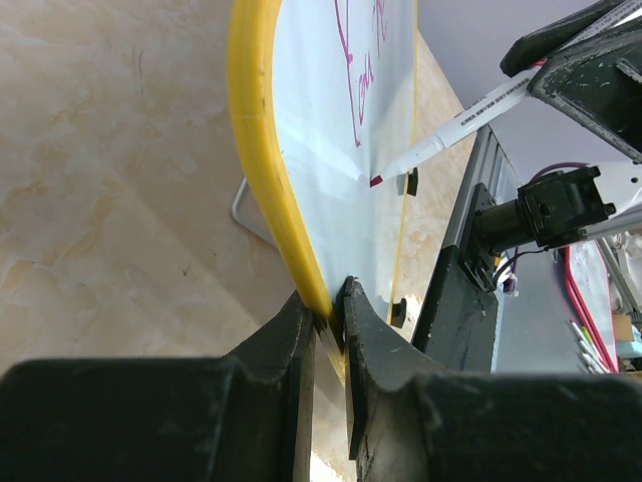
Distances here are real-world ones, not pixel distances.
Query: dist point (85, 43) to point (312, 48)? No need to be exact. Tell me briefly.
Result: Around 0.20 m, point to point.
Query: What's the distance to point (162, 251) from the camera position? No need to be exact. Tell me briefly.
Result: It's 0.22 m away.
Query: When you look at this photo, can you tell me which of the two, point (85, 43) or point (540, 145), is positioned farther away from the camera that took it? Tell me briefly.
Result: The farther one is point (540, 145).
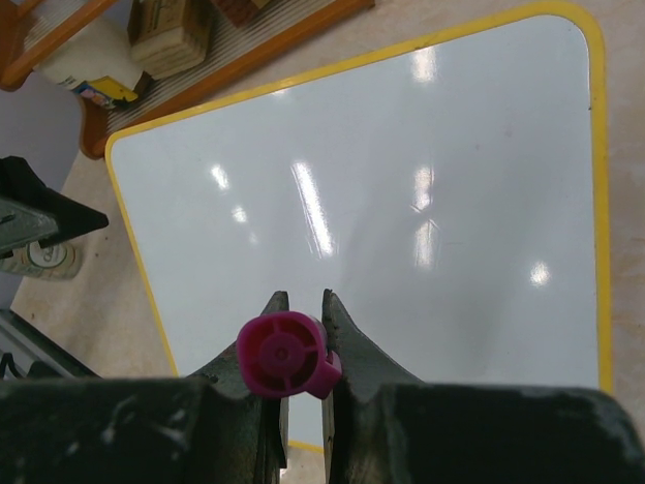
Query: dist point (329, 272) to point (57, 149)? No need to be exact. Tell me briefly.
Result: Around 0.69 m, point to point.
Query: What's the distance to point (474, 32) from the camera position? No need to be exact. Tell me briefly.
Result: It's 0.19 m away.
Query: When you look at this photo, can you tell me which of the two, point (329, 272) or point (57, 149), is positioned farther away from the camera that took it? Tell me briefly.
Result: The farther one is point (57, 149).
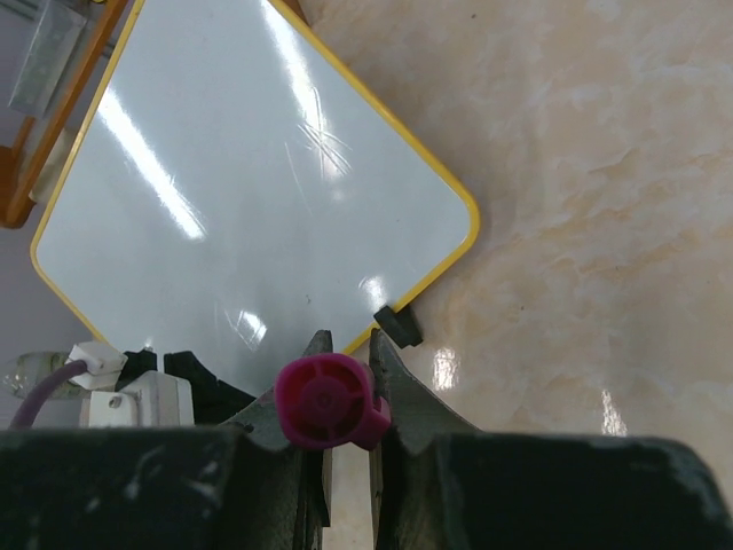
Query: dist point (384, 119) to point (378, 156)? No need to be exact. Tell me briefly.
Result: Around 0.02 m, point to point.
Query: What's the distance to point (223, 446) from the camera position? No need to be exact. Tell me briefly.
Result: It's 0.04 m away.
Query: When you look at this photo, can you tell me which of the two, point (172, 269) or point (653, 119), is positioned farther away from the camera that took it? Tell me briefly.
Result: The farther one is point (172, 269).
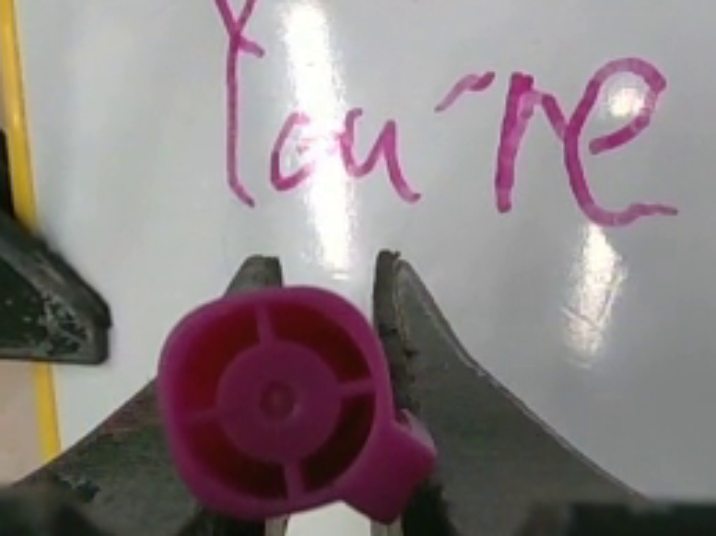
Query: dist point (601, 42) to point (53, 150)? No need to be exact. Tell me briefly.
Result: Around 0.13 m, point to point.
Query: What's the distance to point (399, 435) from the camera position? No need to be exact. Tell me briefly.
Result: It's 0.08 m away.
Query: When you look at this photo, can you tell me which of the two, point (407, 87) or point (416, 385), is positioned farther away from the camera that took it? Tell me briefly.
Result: The farther one is point (407, 87).
